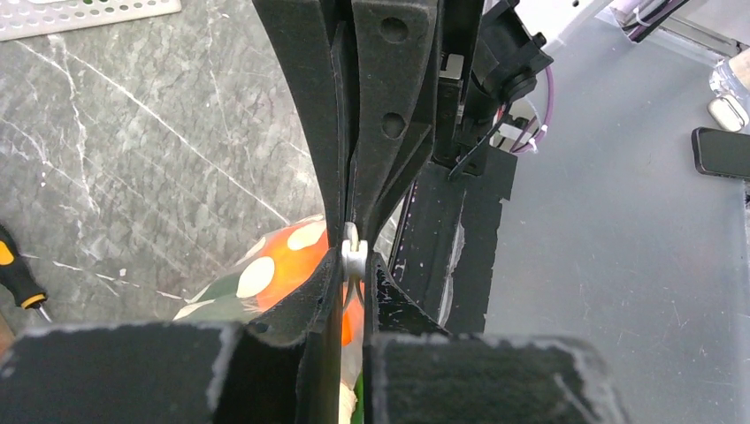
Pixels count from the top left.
- How much farther forward along the approach axis is the screwdriver than the fingertips? (in centimeters) Tell me briefly.
- 7.2 centimeters in the pointing direction.
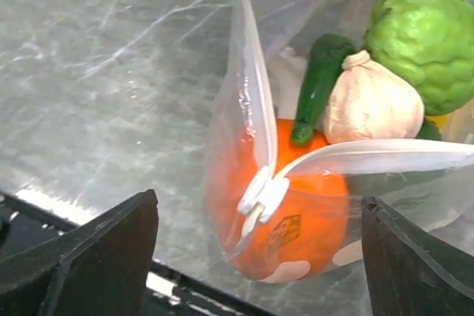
- How much farther forward along the approach axis is the garlic bulb at pixel (374, 110) than the fingertips? (in centimeters) Tell me briefly.
- 6.4 centimeters in the pointing direction.
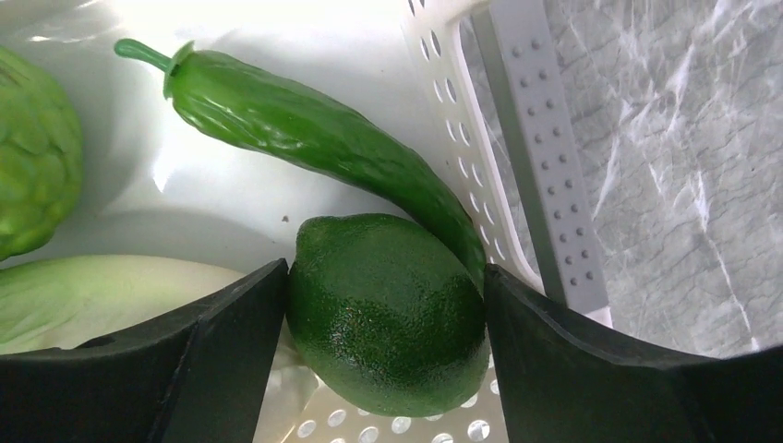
- How much farther forward along the approach axis is the green pepper at pixel (248, 106) than the fingertips? (in centimeters) Tell me briefly.
- 3.1 centimeters in the pointing direction.
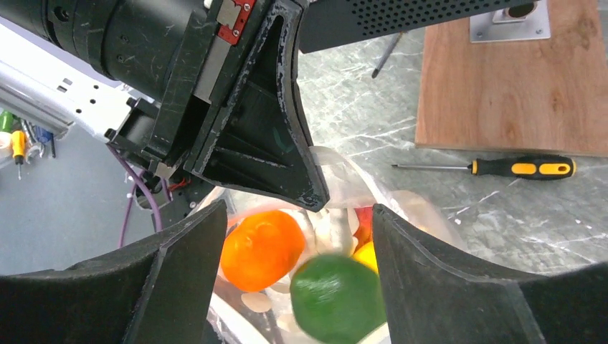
- How much farther forward along the approach axis is the yellow fruit at pixel (363, 256) than the fingertips? (in centimeters) Tell me briefly.
- 3.5 centimeters in the pointing direction.
